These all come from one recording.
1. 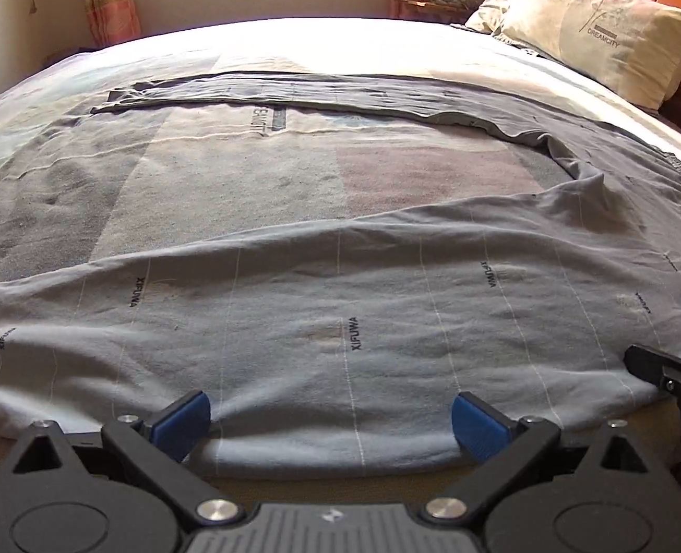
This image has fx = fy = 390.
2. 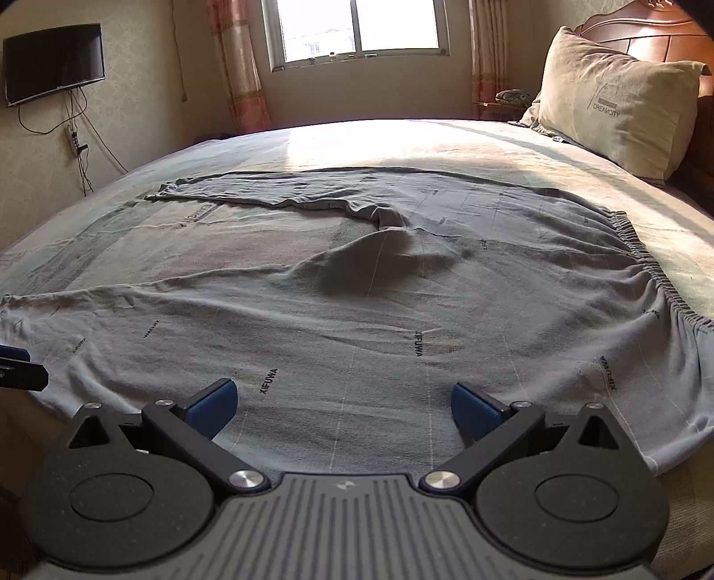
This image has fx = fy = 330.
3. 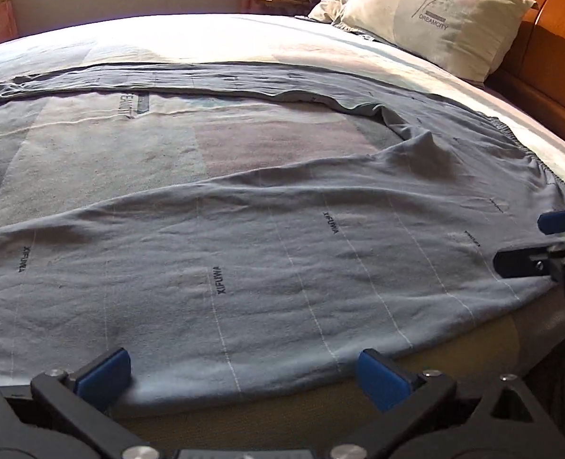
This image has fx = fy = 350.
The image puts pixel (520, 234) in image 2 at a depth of 27.0 cm.
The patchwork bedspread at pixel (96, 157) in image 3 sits 26.1 cm from the camera.
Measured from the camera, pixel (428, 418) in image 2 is 14.2 cm away.
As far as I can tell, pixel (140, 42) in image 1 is 109.6 cm from the camera.
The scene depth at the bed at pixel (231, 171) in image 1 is 28.6 cm.
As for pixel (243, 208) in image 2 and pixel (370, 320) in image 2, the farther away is pixel (243, 208) in image 2.
